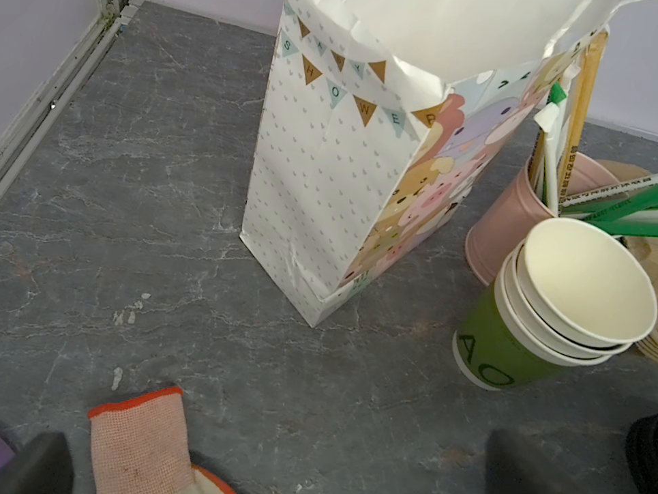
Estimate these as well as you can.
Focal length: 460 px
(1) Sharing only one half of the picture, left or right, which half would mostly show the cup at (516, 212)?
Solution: right
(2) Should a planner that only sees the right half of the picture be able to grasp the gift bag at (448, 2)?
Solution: yes
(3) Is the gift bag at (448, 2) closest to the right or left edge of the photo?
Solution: right
